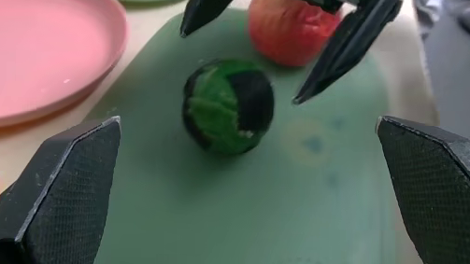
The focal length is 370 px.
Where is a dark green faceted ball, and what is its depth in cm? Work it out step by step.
Pixel: (229, 107)
Edges: (228, 59), (228, 156)
Span in pixels = 156 - 59 = 97 px
Physical span ≈ 5.9 cm
Distance = focal length × physical span / span in pixels = 370 × 5.9 / 97 = 22.5 cm
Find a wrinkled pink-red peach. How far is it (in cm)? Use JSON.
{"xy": [294, 31], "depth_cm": 28.2}
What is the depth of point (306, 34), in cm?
28.3
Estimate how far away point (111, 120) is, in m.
0.10
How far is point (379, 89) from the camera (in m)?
0.31
